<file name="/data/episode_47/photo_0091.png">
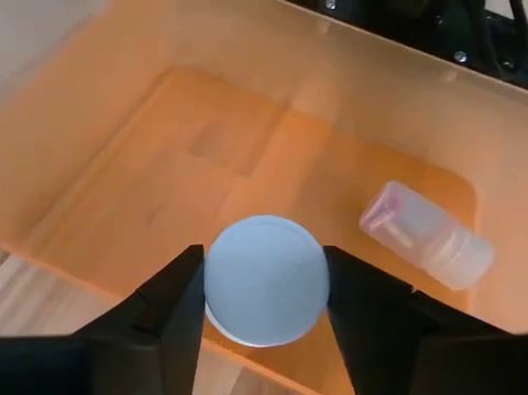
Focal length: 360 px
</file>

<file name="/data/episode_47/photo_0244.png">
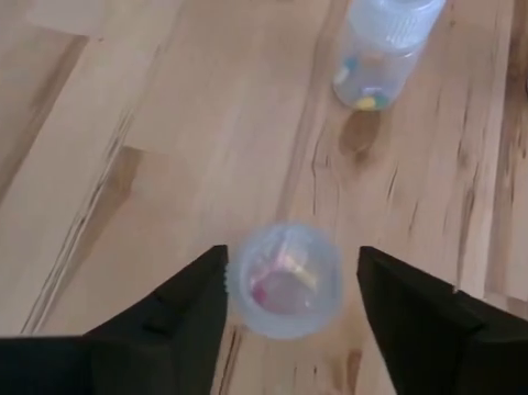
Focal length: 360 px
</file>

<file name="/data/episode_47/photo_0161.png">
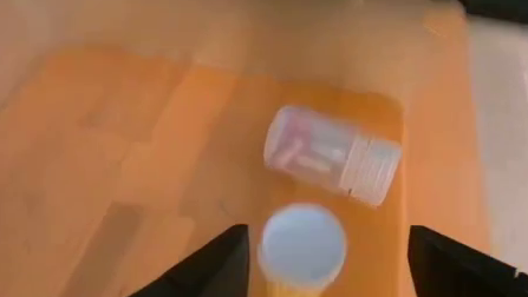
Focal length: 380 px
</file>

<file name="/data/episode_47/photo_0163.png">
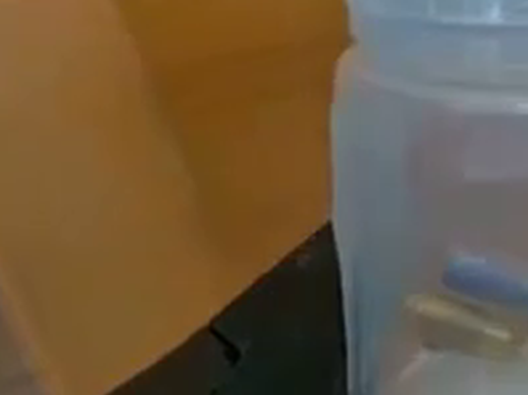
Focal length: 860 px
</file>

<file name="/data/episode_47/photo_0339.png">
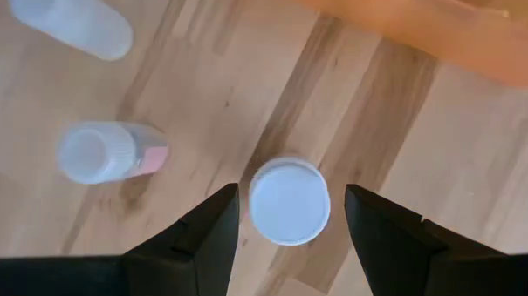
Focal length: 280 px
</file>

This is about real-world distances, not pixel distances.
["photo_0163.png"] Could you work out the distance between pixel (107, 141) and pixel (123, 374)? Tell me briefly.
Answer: Around 53 mm.
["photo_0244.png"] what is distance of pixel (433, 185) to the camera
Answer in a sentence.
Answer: It's 168 mm away.
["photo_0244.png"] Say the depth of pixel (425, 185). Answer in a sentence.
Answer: I'd say 169 mm.
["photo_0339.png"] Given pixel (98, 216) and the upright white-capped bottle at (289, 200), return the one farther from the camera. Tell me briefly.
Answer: Probably pixel (98, 216).
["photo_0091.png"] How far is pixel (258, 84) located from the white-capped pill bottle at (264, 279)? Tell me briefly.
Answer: Best guess: 184 mm.
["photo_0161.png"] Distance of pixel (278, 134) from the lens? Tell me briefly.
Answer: Looks like 199 mm.
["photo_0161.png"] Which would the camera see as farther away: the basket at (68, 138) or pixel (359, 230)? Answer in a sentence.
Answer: The basket at (68, 138) is more distant.
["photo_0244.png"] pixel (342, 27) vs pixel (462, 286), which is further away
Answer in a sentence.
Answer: Pixel (342, 27) sits farther back.
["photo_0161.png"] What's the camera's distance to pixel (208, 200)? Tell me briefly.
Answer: Approximately 197 mm.
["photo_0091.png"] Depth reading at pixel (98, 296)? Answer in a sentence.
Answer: Its depth is about 171 mm.
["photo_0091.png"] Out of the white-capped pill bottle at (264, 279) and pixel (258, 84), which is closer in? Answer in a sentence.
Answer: The white-capped pill bottle at (264, 279) is nearer.
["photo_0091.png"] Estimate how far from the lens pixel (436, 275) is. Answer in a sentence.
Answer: Its depth is about 201 mm.
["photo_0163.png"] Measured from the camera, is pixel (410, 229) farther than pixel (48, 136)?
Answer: no
